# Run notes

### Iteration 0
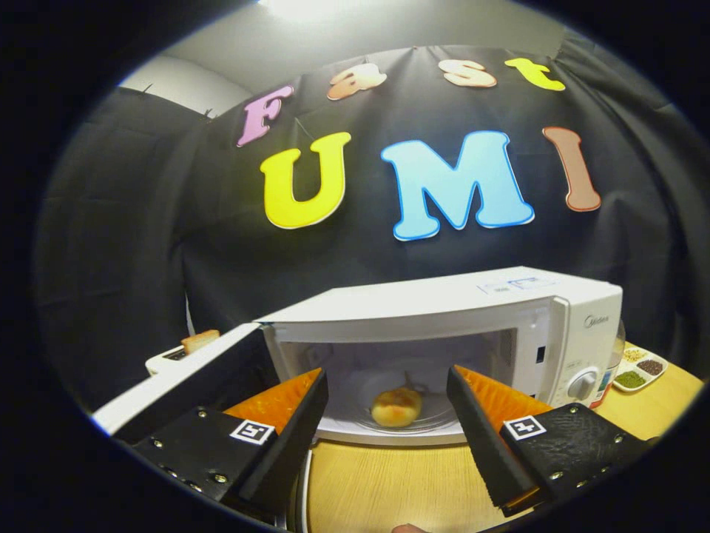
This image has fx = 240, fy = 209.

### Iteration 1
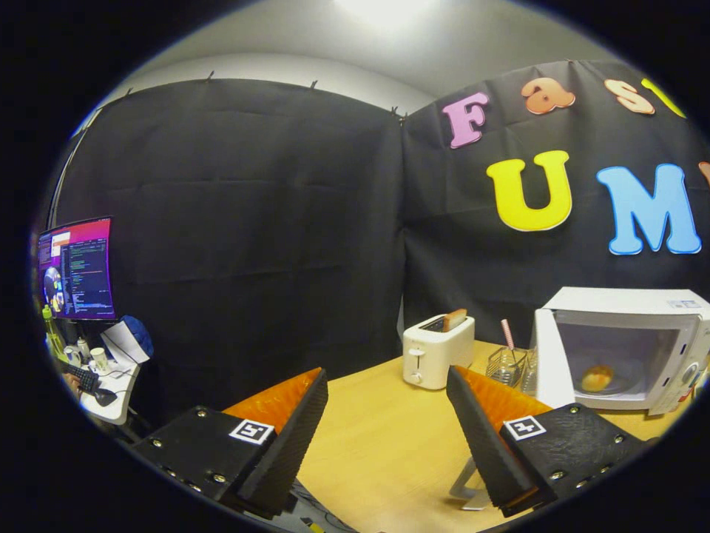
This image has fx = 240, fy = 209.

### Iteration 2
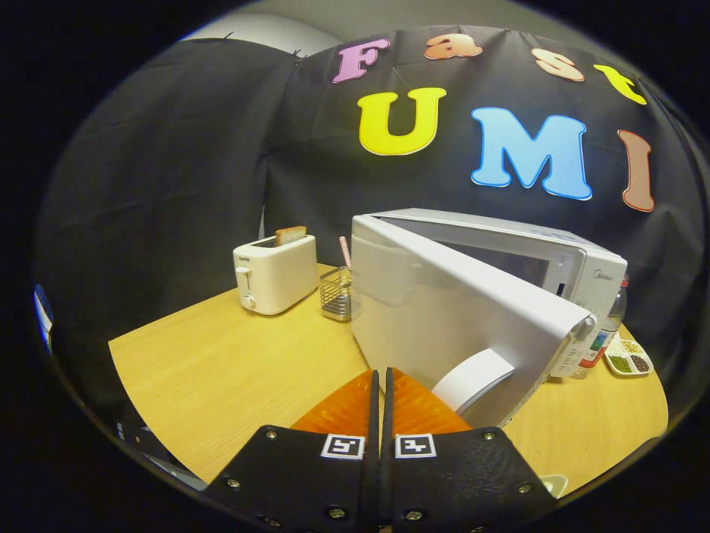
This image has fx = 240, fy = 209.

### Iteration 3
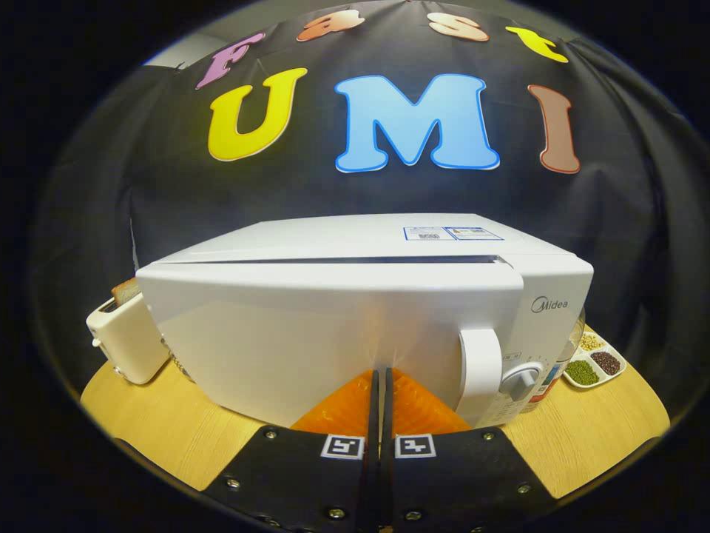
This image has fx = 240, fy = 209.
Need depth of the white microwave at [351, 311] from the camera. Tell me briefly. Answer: Close to 0.124 m.
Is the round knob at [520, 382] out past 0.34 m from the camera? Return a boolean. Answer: false
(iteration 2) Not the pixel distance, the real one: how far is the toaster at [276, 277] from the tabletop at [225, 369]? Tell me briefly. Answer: Straight line: 0.242 m.
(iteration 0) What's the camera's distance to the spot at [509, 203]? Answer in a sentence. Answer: I'd say 0.466 m.
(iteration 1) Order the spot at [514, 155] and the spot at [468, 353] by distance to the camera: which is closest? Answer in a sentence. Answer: The closer one is the spot at [468, 353].
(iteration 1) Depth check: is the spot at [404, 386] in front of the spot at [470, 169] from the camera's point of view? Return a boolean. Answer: true
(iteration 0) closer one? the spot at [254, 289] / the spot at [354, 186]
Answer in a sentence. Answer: The spot at [354, 186] is in front.
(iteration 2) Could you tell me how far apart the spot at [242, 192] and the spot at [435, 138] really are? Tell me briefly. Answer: 0.764 m or so.
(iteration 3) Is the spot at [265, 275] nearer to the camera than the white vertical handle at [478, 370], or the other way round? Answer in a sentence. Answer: The nearer one is the white vertical handle at [478, 370].
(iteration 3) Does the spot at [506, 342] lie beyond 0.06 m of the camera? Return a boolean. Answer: true
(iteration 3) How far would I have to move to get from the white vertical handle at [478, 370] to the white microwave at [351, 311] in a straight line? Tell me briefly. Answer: Roughly 0.076 m in a straight line.
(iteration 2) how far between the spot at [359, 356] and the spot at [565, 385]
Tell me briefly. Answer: About 0.368 m apart.
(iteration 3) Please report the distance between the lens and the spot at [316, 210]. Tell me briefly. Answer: Around 0.527 m.
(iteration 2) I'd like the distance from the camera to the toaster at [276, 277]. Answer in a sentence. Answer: The camera is 0.502 m from the toaster at [276, 277].
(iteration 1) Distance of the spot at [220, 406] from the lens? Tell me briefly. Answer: Maybe 0.651 m.
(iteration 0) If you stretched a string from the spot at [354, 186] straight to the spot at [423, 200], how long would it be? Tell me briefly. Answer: Roughly 0.188 m in a straight line.
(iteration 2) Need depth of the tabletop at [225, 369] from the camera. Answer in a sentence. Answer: The depth is 0.347 m.
